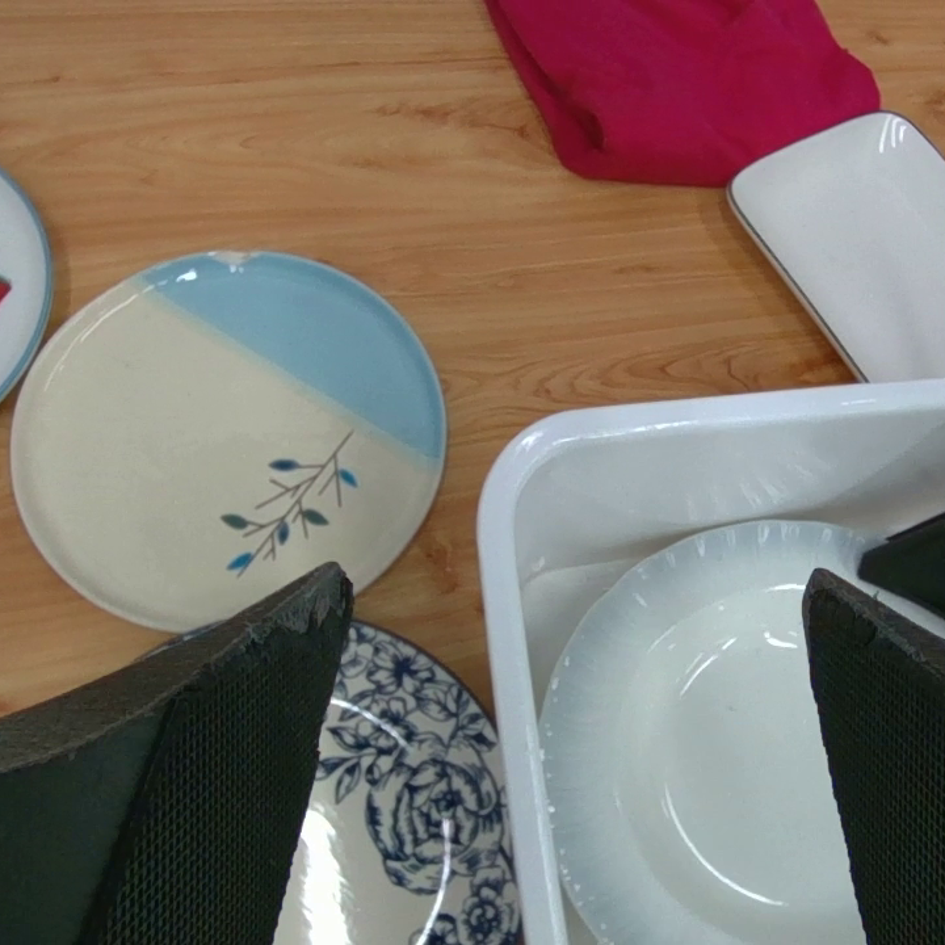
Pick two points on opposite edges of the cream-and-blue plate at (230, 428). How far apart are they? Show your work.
Real size ≈ 20.9 cm
Opposite edges: (13, 484), (438, 384)
Apparent size = sqrt((438 - 13)^2 + (484 - 384)^2) = 437 px
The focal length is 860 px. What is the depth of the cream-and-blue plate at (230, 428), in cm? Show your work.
Distance from the camera = focal length * real size / apparent size = 860 * 20.9 / 437 = 41.1 cm
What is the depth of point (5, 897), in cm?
6.2
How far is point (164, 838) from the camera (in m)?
0.085
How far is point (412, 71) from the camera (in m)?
0.538
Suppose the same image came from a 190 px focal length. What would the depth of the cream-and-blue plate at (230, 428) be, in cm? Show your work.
Distance from the camera = focal length * real size / apparent size = 190 * 20.9 / 437 = 9.1 cm
